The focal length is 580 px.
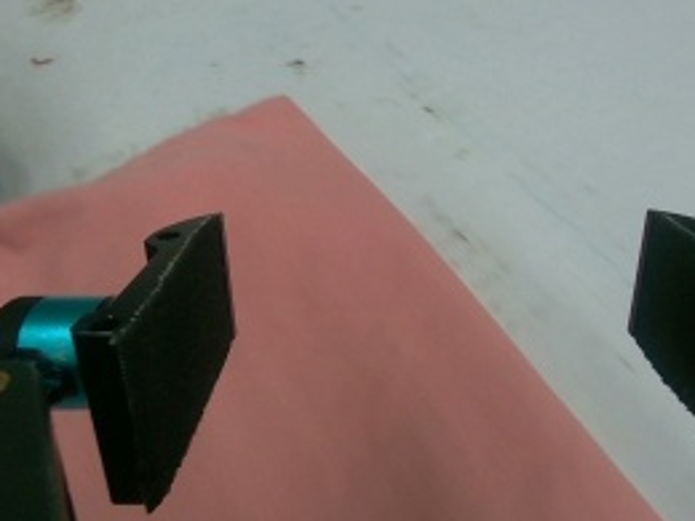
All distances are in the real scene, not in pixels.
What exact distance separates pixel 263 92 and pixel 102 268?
0.383 ft

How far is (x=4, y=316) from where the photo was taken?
0.08 meters

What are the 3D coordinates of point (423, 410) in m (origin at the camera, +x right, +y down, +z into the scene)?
(0.025, 0.048, 0.188)

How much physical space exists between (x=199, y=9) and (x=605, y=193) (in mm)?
244

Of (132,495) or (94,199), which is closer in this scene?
(132,495)

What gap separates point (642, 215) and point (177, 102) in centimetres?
21.8

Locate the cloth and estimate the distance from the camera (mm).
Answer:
[343, 402], 192 mm

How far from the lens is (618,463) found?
0.17 m

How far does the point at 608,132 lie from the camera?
0.26 meters

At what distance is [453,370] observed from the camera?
196mm

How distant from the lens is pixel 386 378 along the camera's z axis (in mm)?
196

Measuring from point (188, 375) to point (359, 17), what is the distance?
0.916ft

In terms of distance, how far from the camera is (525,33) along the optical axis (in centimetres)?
30.5

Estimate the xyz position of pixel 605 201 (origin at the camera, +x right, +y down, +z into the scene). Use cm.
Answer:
(10.7, -2.4, 23.5)

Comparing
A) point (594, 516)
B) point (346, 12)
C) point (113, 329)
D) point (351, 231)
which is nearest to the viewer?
point (113, 329)

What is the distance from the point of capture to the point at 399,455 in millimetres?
180

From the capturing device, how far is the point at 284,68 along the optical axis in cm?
29.8

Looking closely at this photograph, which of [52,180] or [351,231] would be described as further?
[52,180]
